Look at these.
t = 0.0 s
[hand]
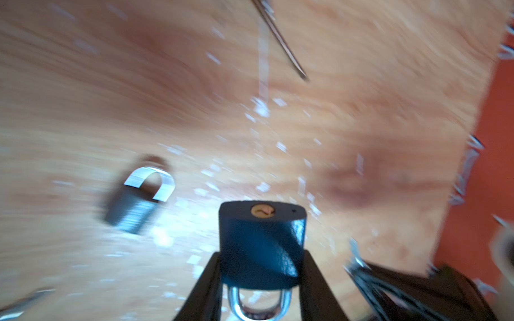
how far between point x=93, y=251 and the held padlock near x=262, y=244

0.149 meters.

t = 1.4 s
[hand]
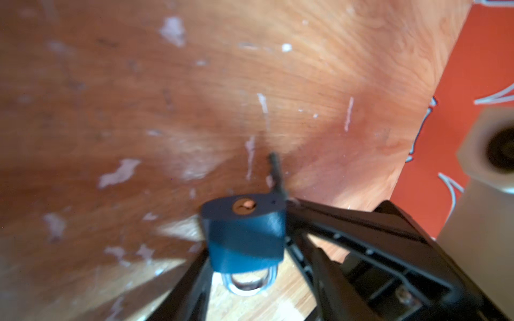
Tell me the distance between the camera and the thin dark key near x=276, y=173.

0.113 meters.

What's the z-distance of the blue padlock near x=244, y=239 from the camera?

0.081 meters.

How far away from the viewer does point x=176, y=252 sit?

0.082 meters.

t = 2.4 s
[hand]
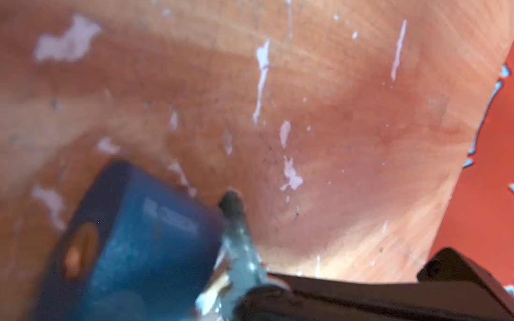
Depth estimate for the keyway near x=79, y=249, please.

0.062 meters.

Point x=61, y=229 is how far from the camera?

0.066 meters.

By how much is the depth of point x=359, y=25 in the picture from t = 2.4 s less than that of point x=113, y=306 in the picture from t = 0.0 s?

0.037 meters.

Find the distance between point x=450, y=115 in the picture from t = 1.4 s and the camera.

0.423 meters.

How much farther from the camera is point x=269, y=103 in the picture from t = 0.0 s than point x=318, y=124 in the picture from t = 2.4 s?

0.053 meters.

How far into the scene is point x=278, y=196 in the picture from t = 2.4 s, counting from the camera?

0.125 meters.

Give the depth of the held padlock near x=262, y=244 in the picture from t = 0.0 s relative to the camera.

0.080 meters.

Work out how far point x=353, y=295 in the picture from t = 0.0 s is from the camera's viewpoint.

0.352 meters.

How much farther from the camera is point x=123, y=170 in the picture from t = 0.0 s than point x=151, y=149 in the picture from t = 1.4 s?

0.082 meters.

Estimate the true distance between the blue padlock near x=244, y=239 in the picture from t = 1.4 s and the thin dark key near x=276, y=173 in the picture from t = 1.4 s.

0.044 meters.

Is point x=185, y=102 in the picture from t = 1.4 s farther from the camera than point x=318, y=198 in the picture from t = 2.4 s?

Nope.

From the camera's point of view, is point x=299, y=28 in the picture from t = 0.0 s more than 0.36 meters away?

Nope.

